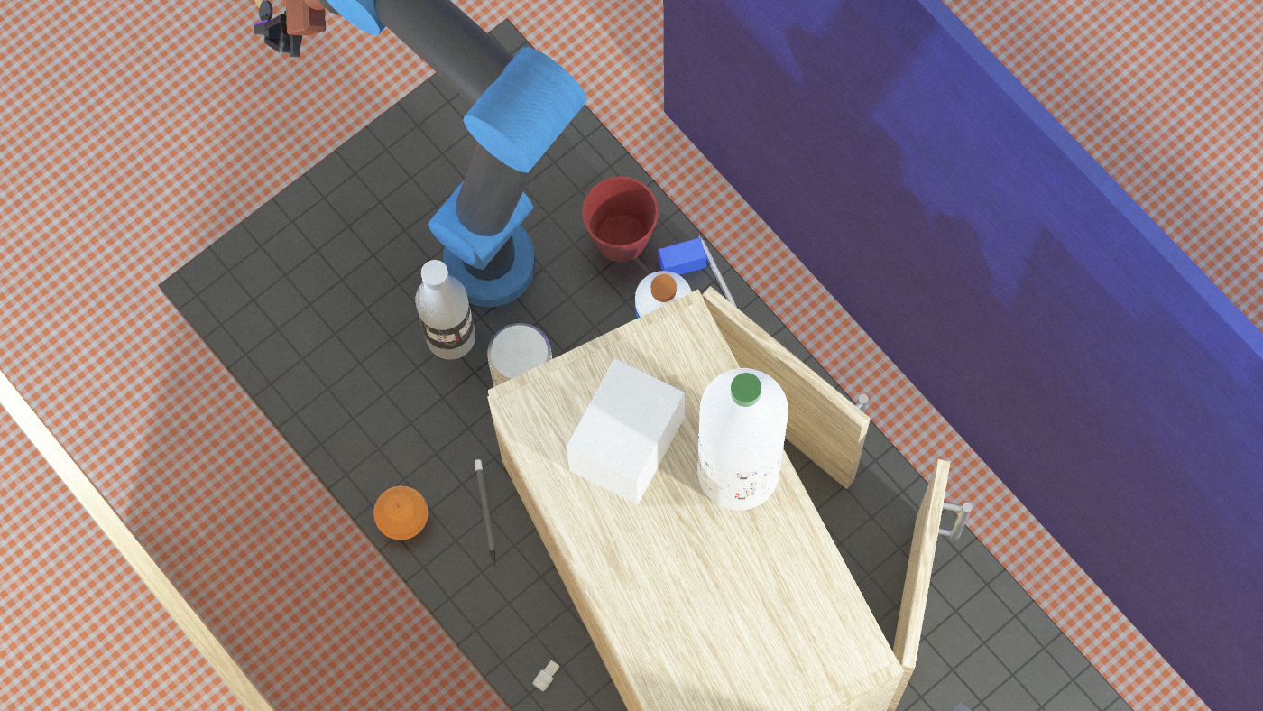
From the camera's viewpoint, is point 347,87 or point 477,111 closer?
point 477,111

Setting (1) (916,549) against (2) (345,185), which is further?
(2) (345,185)

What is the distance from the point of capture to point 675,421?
9.280 ft

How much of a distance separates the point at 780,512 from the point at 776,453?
17.3 centimetres

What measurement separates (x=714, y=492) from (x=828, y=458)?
306mm

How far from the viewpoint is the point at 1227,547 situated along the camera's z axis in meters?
3.264

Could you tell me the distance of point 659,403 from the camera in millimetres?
2787

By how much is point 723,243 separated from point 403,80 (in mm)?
558

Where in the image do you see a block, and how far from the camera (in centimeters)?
[683,257], 318.4 centimeters

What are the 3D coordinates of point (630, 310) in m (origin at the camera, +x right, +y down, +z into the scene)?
(-0.002, -0.054, 3.206)

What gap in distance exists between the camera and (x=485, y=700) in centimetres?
380.2

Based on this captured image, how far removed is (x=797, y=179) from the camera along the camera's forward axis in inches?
146.84

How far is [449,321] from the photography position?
10.036 ft

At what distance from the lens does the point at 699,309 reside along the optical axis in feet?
9.582

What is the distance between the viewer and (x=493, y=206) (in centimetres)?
287.7

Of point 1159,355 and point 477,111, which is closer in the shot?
point 477,111

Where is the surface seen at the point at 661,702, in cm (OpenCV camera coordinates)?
(3.2, 36.5, 279.1)

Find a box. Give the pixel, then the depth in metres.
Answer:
[626, 430], 2.779 metres

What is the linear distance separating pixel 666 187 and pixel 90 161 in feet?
2.890
